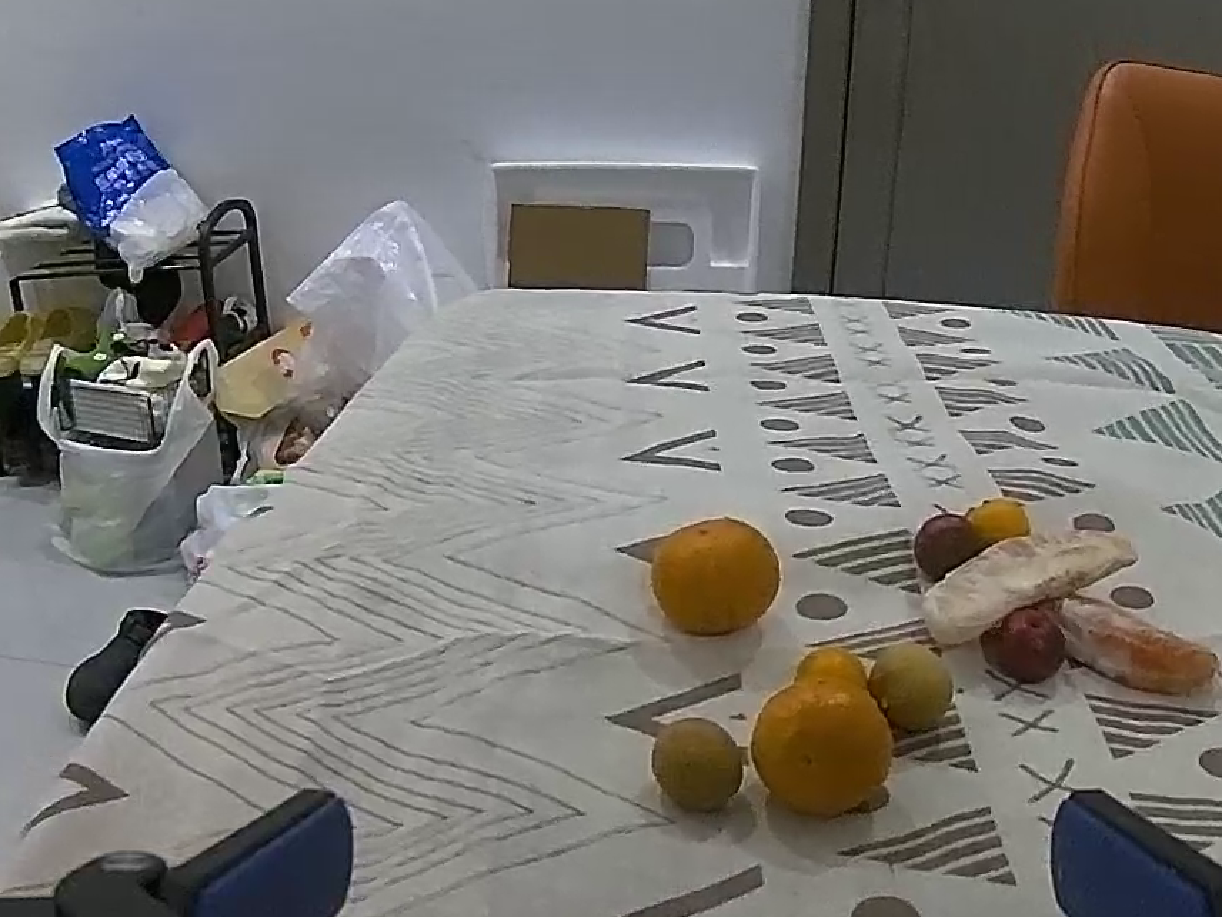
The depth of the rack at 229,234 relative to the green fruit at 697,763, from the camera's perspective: farther.
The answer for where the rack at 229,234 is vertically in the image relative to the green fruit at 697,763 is up.
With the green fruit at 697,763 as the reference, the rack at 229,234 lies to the left in the picture.
